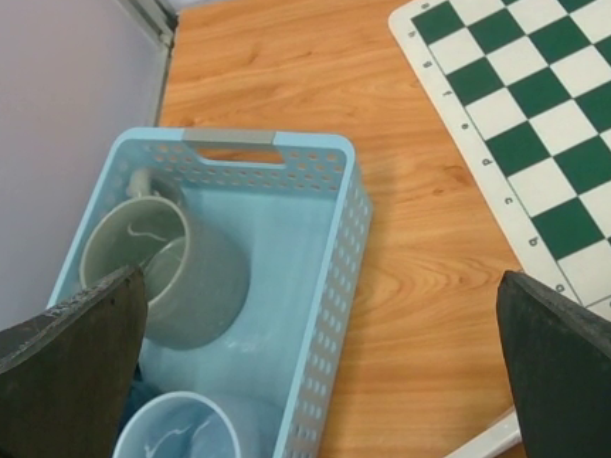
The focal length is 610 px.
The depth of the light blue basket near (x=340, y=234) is 15.9 inches.
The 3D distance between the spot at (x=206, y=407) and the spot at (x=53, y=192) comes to 9.9 inches.
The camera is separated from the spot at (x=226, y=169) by 19.5 inches.
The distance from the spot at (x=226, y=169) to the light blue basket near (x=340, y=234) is 5.4 inches.
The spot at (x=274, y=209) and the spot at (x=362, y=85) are 5.3 inches apart.
